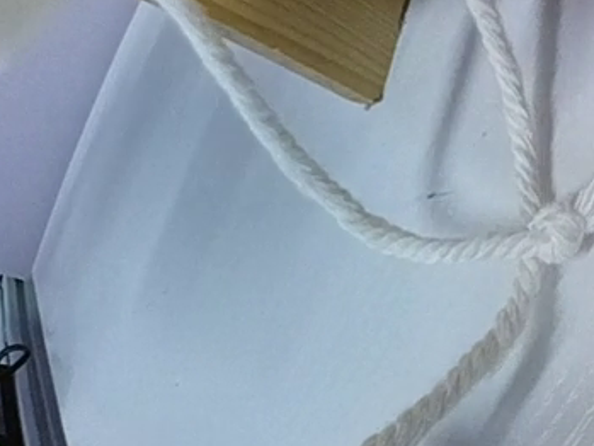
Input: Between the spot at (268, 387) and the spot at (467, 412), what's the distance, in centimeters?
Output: 7.0 cm
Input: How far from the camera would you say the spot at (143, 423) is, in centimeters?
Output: 22.6 cm
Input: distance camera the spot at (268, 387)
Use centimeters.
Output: 16.7 cm
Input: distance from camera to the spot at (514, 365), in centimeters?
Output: 10.7 cm
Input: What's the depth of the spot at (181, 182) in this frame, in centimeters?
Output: 25.6 cm
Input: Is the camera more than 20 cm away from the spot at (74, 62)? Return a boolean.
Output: True
